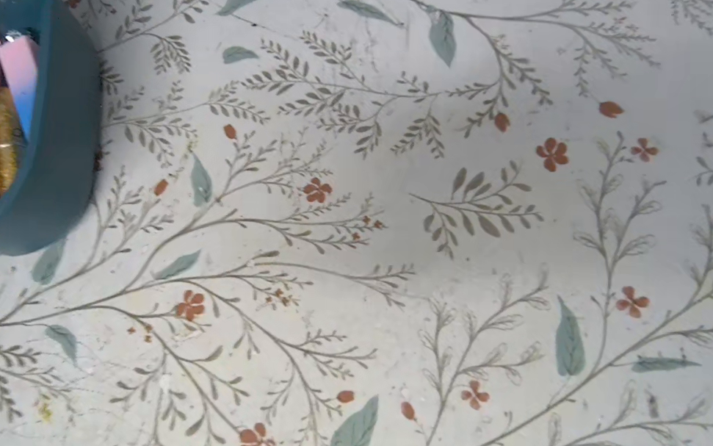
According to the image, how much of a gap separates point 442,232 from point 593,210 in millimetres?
79

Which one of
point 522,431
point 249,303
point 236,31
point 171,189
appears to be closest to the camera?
point 522,431

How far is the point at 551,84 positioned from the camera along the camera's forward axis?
0.282 m

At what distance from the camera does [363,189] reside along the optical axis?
0.276m

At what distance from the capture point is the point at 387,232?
10.57 inches

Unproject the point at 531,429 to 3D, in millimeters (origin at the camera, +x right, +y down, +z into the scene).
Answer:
(83, 92, 238)

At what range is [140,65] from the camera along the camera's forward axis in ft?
1.016

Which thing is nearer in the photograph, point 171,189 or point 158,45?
point 171,189

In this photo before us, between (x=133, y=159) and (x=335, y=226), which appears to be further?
(x=133, y=159)

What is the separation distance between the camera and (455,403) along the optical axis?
244 mm

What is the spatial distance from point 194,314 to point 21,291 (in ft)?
0.343

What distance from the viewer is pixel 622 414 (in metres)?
0.237

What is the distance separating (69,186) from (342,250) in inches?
5.83

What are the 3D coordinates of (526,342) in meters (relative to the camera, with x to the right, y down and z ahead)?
(0.084, 0.055, 0.248)

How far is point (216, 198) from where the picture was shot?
282mm

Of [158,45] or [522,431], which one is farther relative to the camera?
[158,45]

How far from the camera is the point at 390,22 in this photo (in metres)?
0.301

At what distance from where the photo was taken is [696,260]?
252mm

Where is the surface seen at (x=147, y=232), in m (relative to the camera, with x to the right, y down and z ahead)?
(-0.120, 0.005, 0.280)

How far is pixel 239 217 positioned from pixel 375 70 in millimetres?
114

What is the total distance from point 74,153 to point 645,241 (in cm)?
30.1

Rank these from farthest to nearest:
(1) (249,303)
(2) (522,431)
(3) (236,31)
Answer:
1. (3) (236,31)
2. (1) (249,303)
3. (2) (522,431)

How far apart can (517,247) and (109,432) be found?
9.07 inches
